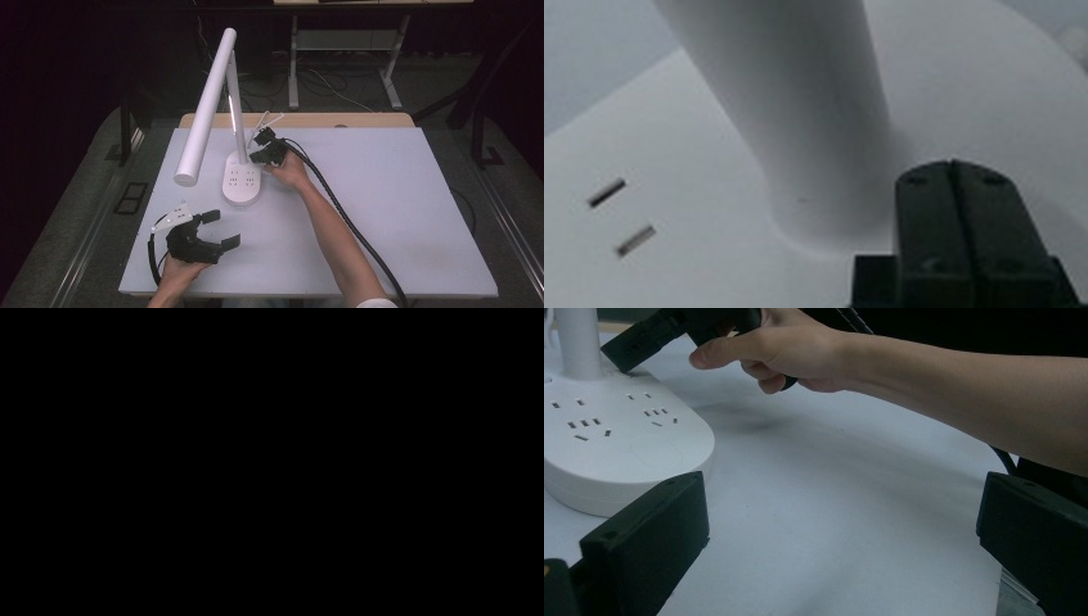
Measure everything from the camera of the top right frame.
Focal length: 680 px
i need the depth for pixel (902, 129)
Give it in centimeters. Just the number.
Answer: 12.8
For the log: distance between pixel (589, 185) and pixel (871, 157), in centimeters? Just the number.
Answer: 7.2
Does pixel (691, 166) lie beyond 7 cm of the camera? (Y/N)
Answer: Y.
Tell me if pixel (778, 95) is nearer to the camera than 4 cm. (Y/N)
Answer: N.
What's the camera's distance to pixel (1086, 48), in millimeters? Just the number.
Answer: 148
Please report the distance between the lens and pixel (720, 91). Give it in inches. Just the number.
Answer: 3.5
